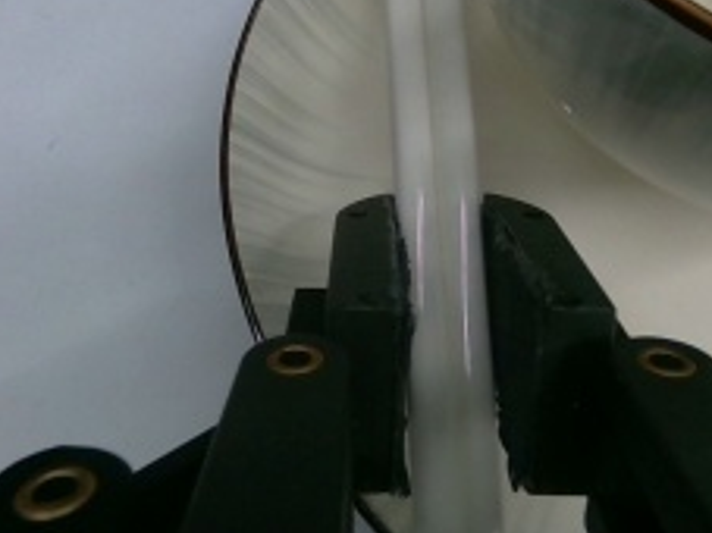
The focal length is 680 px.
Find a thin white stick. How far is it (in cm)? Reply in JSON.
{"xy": [456, 453], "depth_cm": 8.3}
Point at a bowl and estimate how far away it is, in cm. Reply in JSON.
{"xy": [650, 58], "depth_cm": 7.6}
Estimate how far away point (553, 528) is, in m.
0.09
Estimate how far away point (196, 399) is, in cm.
12.7
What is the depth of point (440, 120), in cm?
10.6
